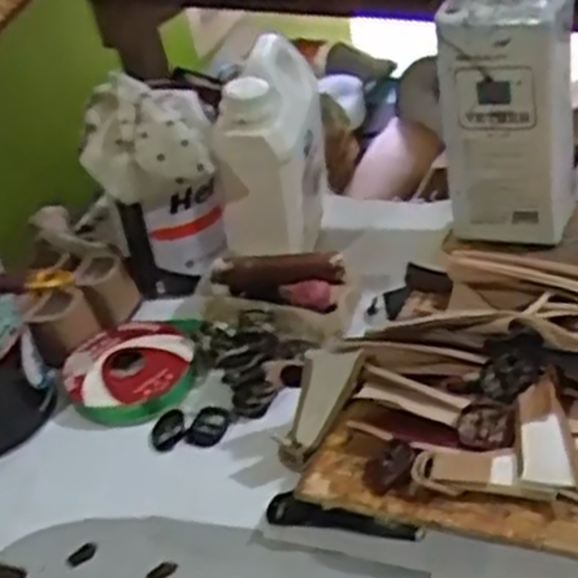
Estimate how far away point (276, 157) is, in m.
0.76
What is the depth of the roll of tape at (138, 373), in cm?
73.7
